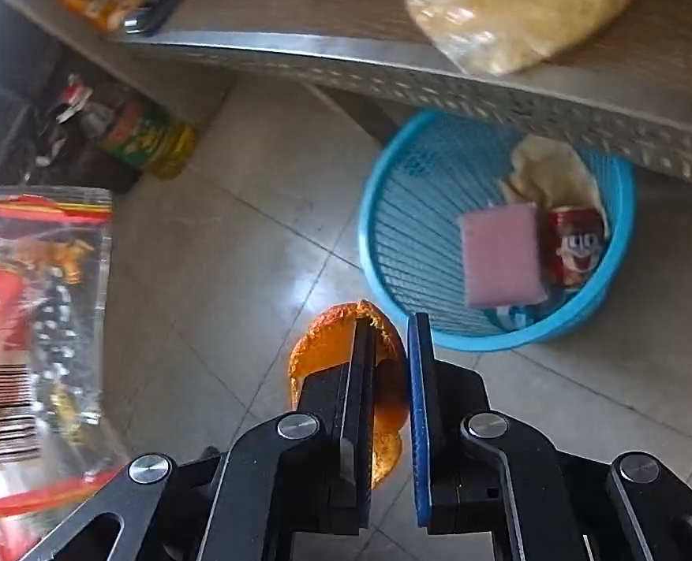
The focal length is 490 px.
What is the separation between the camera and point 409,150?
0.444 metres

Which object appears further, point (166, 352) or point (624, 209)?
point (166, 352)

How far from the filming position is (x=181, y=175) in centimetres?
109.5

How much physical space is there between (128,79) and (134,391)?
664mm

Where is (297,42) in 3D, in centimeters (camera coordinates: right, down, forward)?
(-4.2, -19.0, 35.7)

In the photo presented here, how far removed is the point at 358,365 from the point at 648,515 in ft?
0.209

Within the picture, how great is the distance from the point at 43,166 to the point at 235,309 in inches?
28.53

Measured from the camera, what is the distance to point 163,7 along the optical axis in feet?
0.902

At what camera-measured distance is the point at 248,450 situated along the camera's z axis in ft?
0.251

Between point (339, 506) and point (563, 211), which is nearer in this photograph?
point (339, 506)

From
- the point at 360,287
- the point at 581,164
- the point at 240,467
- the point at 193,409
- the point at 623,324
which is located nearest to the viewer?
the point at 240,467

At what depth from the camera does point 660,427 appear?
418mm

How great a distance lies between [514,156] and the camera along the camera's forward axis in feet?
1.475

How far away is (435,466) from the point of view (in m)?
0.076

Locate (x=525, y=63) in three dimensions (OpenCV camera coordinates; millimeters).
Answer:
(90, -108, 215)

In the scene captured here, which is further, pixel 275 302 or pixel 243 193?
pixel 243 193

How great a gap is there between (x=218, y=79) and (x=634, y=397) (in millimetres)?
1039

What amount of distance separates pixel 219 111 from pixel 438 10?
3.101 feet

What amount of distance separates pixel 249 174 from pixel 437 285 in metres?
0.562

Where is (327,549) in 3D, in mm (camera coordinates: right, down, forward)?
(-34, 377, 604)

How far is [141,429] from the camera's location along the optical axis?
0.925m

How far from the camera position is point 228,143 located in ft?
3.325

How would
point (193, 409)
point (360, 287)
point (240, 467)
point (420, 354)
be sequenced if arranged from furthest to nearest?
1. point (193, 409)
2. point (360, 287)
3. point (420, 354)
4. point (240, 467)
